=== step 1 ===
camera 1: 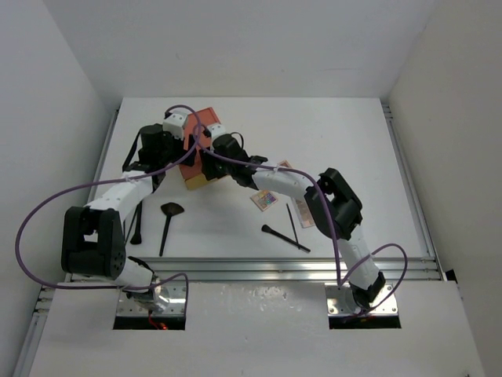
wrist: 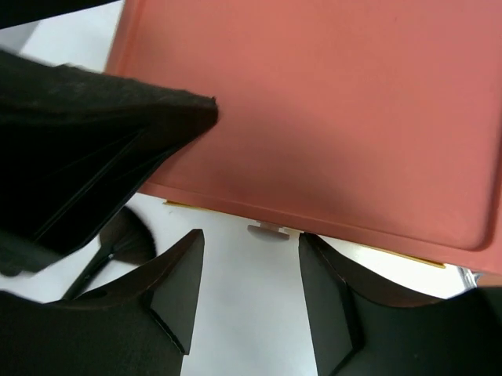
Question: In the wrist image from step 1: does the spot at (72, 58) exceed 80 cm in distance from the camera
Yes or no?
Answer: no

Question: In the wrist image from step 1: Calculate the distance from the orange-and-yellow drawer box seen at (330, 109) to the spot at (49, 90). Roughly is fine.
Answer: about 9 cm

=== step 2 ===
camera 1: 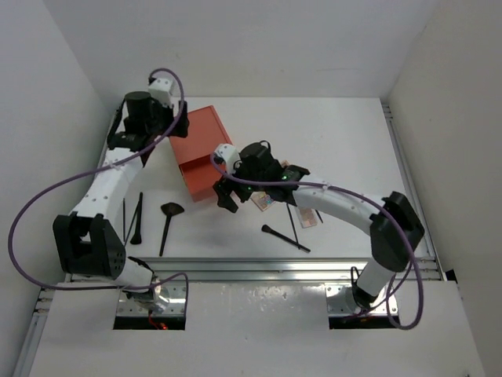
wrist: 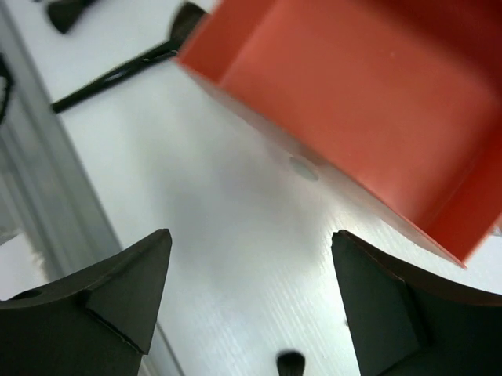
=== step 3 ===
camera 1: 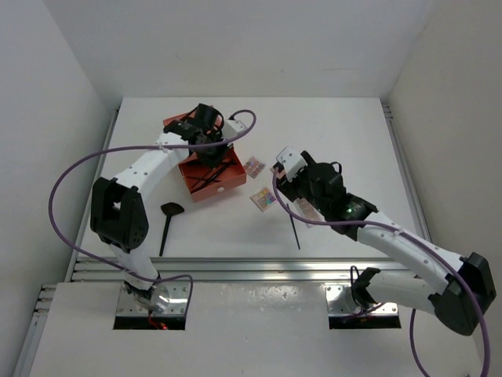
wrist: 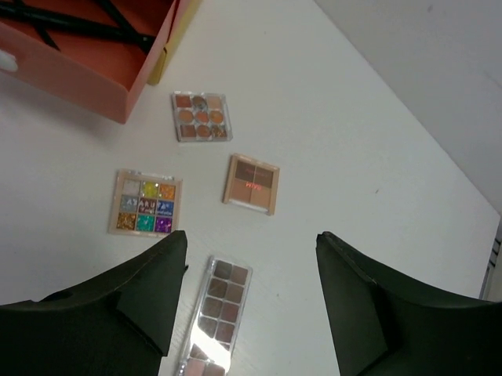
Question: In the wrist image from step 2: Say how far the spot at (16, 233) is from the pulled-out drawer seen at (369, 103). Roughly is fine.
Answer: about 36 cm

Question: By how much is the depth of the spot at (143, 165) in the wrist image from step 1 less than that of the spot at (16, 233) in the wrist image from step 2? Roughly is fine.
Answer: 20 cm

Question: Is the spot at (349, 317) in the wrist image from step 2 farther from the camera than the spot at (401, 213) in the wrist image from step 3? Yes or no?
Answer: no

